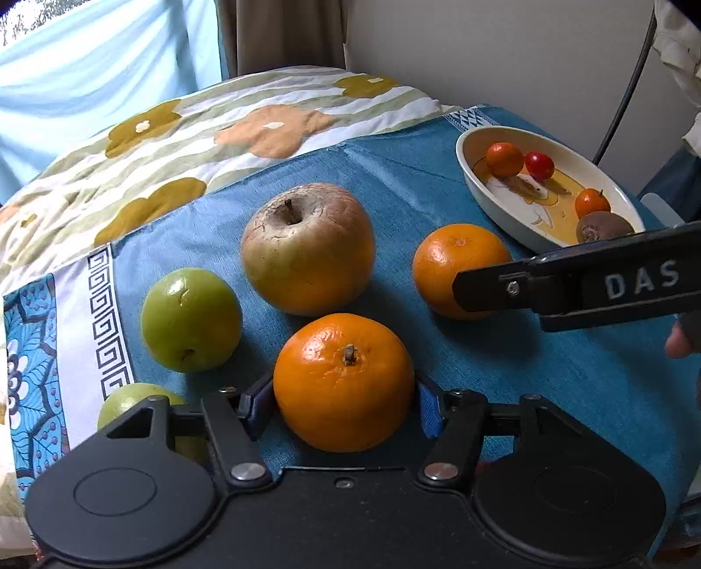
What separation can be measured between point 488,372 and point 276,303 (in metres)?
0.122

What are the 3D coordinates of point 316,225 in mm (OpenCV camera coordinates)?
(-13, -37, 152)

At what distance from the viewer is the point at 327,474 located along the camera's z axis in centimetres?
6.3

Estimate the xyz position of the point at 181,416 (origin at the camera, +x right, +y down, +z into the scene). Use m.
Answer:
(-0.052, 0.036, 0.091)

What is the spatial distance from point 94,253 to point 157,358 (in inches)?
6.58

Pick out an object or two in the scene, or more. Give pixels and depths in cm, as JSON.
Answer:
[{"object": "bowl", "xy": [476, 184], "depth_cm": 21.7}, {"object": "apple", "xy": [308, 248], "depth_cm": 15.0}]

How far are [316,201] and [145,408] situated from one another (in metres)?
0.124

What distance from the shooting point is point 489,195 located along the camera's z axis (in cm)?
20.8

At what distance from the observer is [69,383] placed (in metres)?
0.157

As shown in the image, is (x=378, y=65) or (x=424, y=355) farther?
(x=378, y=65)

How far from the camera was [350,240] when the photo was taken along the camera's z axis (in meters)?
0.158

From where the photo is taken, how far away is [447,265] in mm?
164

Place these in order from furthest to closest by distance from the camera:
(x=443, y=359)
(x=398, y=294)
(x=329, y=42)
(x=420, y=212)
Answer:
(x=329, y=42) → (x=420, y=212) → (x=398, y=294) → (x=443, y=359)

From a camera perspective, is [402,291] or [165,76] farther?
[165,76]

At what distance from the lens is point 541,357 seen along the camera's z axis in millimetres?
172

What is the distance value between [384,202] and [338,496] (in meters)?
0.230

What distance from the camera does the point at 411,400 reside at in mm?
125

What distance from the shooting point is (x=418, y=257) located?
0.585ft
